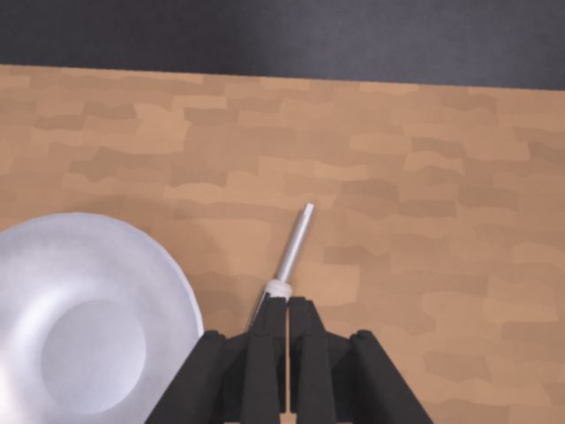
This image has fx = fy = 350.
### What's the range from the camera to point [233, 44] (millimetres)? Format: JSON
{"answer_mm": 1369}

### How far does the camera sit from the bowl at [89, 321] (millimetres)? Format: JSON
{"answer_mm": 256}

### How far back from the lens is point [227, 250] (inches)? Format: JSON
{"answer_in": 10.6}

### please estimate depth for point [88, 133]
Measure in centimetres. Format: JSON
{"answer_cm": 30.1}

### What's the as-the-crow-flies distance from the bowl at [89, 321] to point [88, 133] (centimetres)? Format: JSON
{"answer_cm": 15.6}

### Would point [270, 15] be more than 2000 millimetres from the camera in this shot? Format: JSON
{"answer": false}

